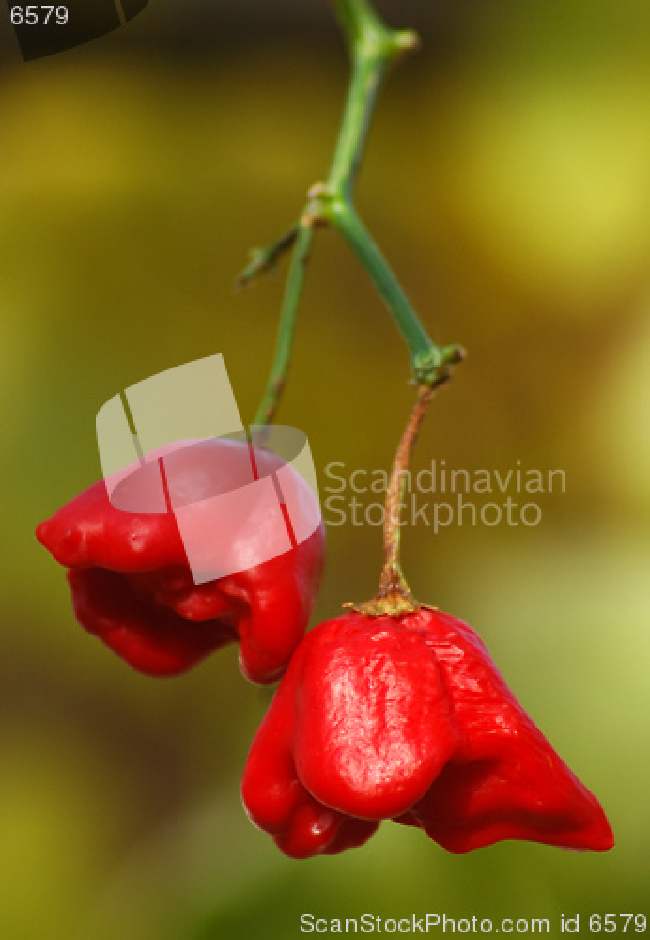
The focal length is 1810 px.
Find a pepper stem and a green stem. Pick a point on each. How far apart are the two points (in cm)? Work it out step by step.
Pepper stem: at (393, 521), depth ≈ 26.4 cm
Green stem: at (286, 324), depth ≈ 27.5 cm
Difference in the image plane ≈ 3.4 cm
Depth difference = 27.5 - 26.4 = 1.1 cm
Distance = √(difference in the image plane² + depth difference²) = √(3.4² + 1.1²) = 3.6 cm
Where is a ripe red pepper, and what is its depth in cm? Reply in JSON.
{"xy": [408, 747], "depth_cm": 24.4}
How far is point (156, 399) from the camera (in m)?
0.291
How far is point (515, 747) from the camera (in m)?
0.257
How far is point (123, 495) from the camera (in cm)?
26.7
